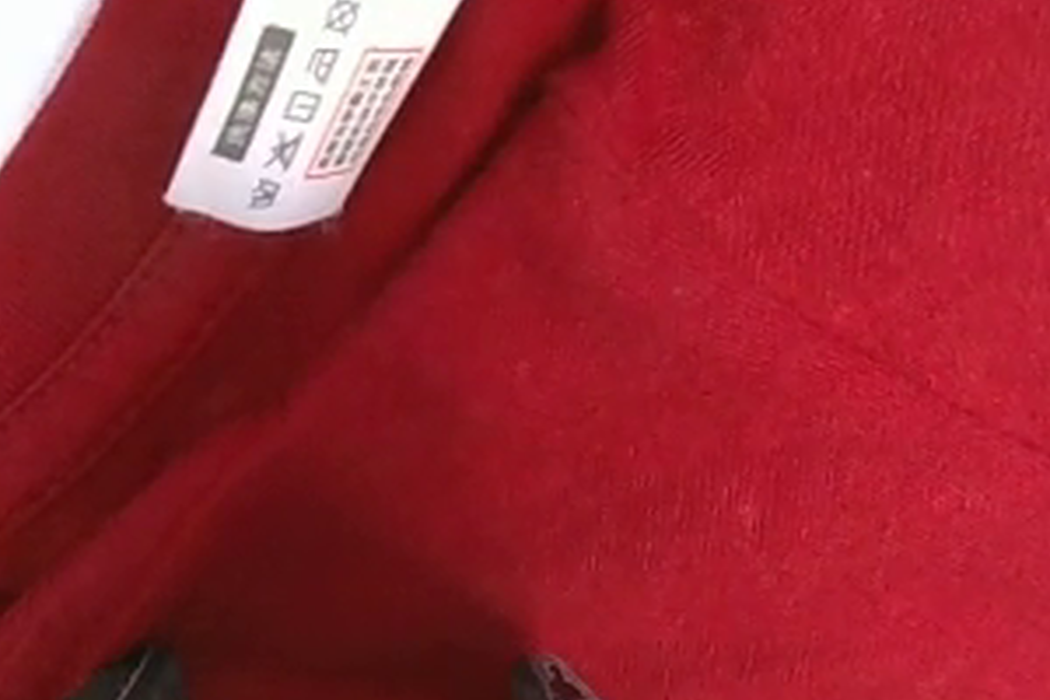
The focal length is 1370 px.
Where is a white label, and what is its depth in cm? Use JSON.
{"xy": [341, 22], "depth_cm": 11.6}
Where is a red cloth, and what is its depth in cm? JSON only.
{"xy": [901, 295], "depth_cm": 14.0}
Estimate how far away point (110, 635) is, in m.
0.141
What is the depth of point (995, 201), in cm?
13.8
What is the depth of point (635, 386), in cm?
14.0
